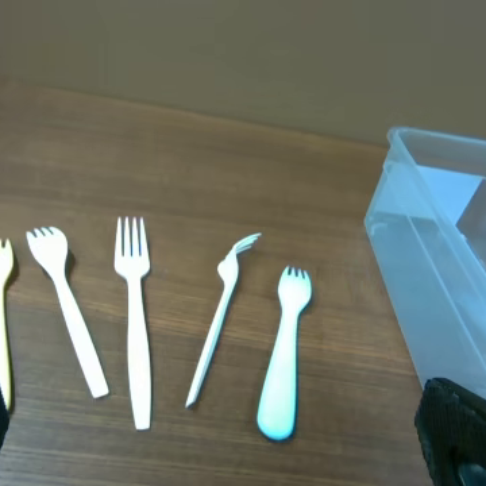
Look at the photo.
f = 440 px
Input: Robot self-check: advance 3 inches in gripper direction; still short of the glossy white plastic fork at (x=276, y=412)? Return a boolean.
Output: True
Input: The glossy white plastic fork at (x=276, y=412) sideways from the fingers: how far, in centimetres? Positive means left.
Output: -4
